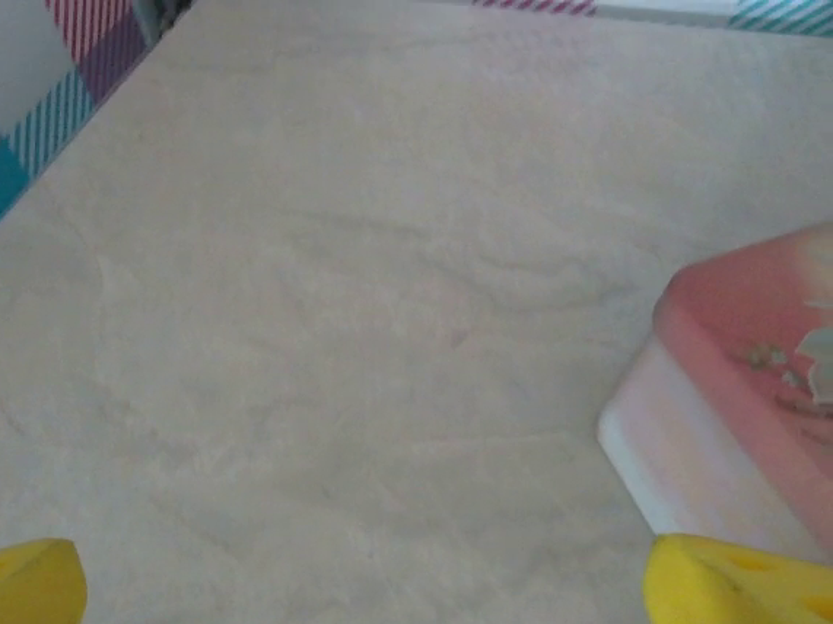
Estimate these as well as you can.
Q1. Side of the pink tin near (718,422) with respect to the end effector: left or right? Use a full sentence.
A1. To bring the tool in line with the pink tin, nudge it right.

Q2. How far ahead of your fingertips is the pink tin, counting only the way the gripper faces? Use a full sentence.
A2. Along the tool axis, the pink tin sits beyond the tool tip by 5.6 centimeters.

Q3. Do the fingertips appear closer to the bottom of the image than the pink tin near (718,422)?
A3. Yes.

